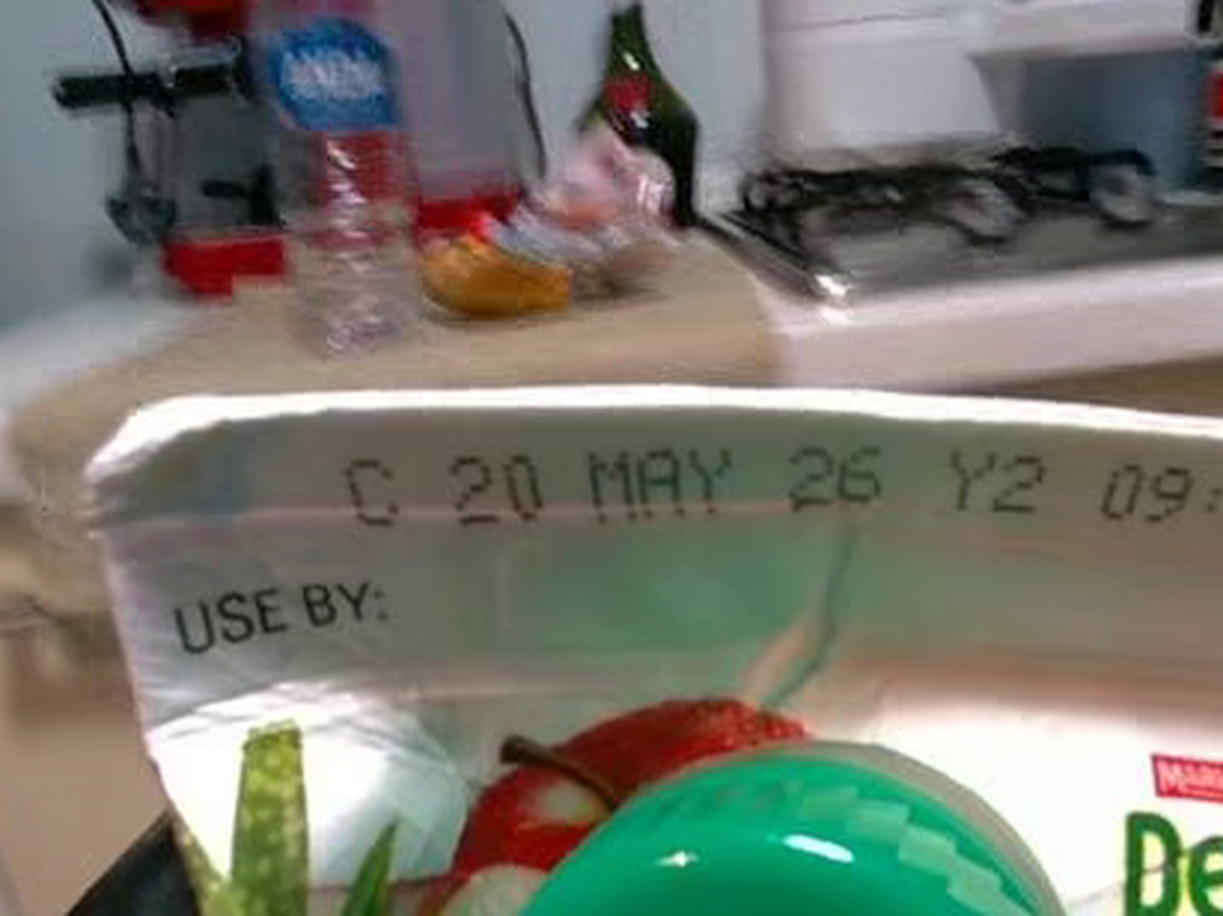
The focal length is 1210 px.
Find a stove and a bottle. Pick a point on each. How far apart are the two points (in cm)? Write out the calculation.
Stove: pixel (909, 203), depth ≈ 80.6 cm
Bottle: pixel (340, 150), depth ≈ 52.9 cm
Gap in the image plane ≈ 30.1 cm
Depth gap = 80.6 - 52.9 = 27.7 cm
Distance = sqrt(gap in the image plane^2 + depth gap^2) = sqrt(30.1^2 + 27.7^2) = 40.9 cm
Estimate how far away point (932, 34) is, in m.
0.789
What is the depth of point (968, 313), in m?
0.539
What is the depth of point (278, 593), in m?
0.065
